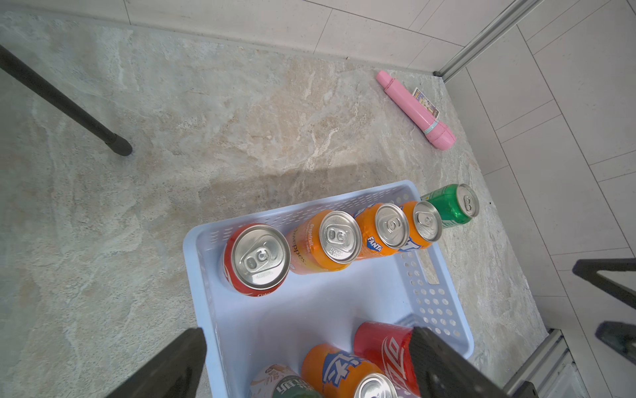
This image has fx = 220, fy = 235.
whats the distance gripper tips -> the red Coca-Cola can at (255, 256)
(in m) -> 0.109
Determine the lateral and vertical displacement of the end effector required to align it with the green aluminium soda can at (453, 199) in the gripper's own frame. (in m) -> 0.226 to the right; 0.056 down
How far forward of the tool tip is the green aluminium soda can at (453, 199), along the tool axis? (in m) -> 0.251
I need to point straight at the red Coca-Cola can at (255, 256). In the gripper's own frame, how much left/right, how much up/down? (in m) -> 0.047 to the left; 0.034 down
